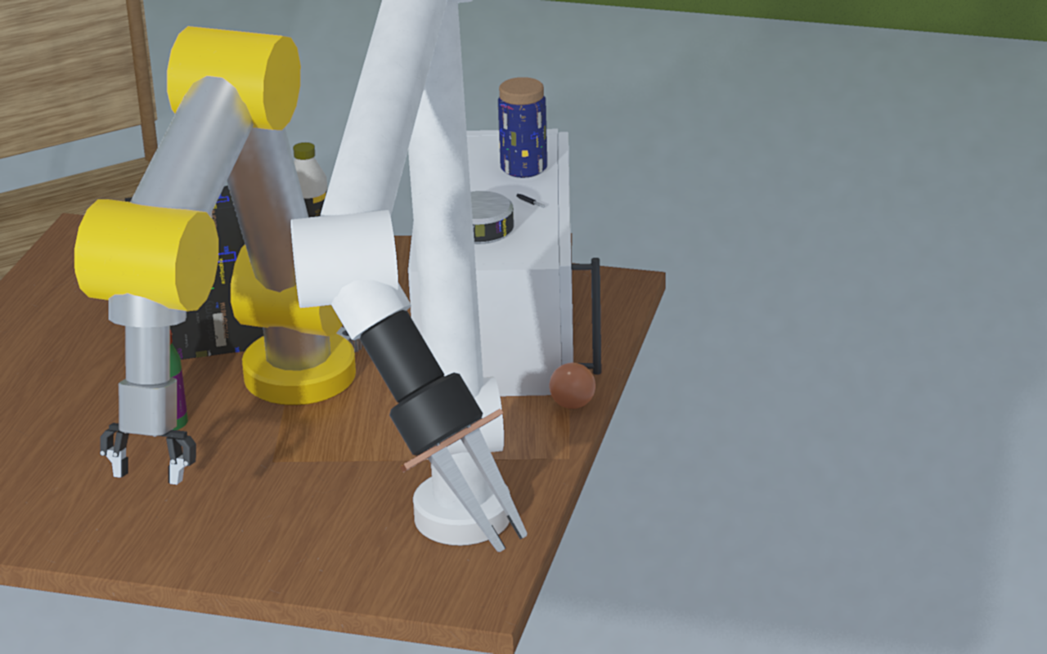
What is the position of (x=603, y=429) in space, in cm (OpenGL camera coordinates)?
(9.8, -12.6, -281.1)

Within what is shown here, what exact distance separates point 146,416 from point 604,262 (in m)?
2.618

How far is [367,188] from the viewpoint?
2.163 m

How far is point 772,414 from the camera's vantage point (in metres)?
4.460

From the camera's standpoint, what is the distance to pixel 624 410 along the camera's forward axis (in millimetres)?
4489

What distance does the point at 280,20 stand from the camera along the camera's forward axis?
20.527 feet

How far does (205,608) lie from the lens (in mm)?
2533

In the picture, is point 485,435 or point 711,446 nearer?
point 485,435

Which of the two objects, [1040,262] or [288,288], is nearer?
[288,288]

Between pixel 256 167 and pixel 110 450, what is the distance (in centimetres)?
37.4

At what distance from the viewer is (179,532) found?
262.4 centimetres

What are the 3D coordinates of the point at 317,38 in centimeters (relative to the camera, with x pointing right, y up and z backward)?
(-55.2, 77.6, -614.6)

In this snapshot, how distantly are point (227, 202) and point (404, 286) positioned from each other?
1.079ft

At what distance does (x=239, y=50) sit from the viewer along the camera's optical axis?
8.367 feet

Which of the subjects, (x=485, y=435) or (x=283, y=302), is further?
(x=283, y=302)

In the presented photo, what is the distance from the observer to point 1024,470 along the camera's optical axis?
4269mm

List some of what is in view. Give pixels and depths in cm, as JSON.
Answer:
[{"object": "jar", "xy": [523, 127], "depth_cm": 294.1}]

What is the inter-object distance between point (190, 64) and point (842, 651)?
69.43 inches
